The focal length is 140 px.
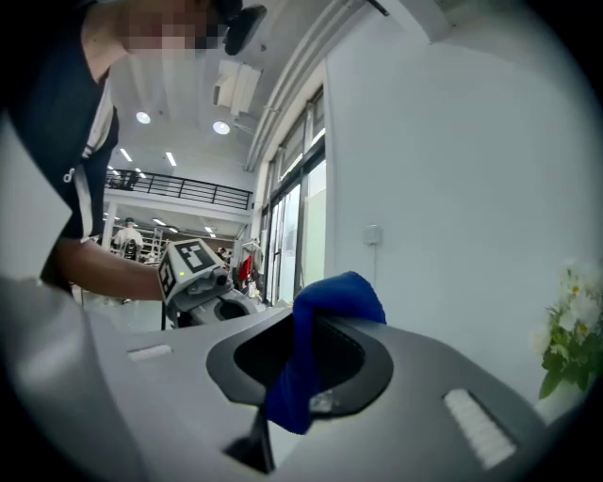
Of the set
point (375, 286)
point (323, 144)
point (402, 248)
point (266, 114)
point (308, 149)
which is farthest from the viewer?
point (266, 114)

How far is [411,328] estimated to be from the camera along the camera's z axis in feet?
1.410

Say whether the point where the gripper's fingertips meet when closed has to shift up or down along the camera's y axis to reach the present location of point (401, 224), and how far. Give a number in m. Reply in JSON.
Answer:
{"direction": "up", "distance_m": 0.119}

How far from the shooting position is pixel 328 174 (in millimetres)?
1016

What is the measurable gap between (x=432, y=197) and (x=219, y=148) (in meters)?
6.695

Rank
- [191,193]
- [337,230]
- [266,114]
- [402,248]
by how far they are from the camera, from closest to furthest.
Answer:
[402,248], [337,230], [266,114], [191,193]

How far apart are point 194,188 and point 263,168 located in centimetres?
270.5

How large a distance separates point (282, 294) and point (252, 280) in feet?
3.502

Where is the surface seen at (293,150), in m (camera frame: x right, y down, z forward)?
(-0.259, -2.208, 3.182)

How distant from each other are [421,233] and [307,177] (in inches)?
73.24

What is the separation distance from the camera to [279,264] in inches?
99.09

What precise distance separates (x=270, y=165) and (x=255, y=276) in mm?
3889

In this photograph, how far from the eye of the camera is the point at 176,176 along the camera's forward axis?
389.6 cm

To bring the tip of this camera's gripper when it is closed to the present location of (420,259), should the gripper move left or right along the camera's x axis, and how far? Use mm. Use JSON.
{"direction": "right", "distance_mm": 453}

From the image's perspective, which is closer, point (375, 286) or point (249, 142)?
point (375, 286)

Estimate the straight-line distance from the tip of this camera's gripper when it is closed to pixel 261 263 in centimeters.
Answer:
341.7

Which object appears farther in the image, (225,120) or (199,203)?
(199,203)

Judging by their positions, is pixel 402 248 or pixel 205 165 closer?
pixel 402 248

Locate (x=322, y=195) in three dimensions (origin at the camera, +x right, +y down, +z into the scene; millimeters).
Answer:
(224, -536, 1671)

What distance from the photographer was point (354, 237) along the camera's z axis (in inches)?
30.43

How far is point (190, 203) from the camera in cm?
428.1

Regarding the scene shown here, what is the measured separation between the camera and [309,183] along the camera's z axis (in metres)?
2.002

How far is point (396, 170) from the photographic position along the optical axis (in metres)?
0.574

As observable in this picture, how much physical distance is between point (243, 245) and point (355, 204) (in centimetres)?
304.7

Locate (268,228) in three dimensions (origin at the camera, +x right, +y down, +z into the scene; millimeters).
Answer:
(-841, -279, 3375)

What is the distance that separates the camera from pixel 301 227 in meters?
1.928

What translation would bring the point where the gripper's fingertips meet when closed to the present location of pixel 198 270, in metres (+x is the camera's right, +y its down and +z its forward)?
(-0.150, -0.007, 0.077)
